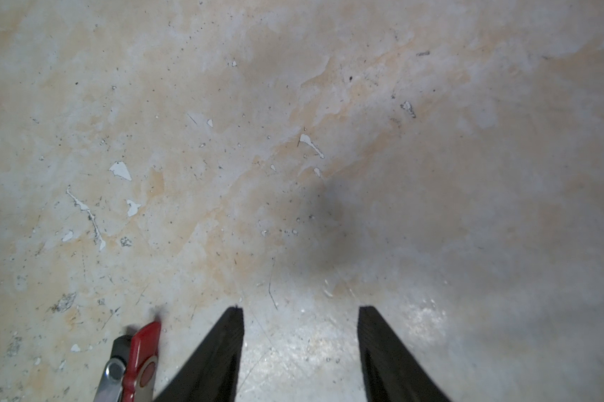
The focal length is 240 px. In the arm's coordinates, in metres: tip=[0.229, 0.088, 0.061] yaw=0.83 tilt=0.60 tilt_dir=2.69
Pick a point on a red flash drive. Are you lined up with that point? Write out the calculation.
Red flash drive: at (141, 368)
Going straight down, the gripper lands at: (306, 282)
Offset right in the picture: about -0.101 m
Offset up in the picture: about -0.051 m
Picture right, in the arm's axes = (cos(yaw), sin(yaw)) = (cos(0.83), sin(0.83)) = (0.675, 0.738)
Picture up, in the arm's axes = (-sin(yaw), cos(yaw)) = (-0.738, 0.675)
Move = offset right * picture right + offset up * picture up = -0.101 * (0.675, 0.738) + (-0.051) * (-0.738, 0.675) = (-0.031, -0.109) m
Target = tip + move = (0.229, 0.088) + (-0.031, -0.109) = (0.198, -0.021) m
Length of the move = sqrt((-0.031)^2 + (-0.109)^2) = 0.113 m
Lined up (within 0.02 m)? 0.113 >= 0.02, so no
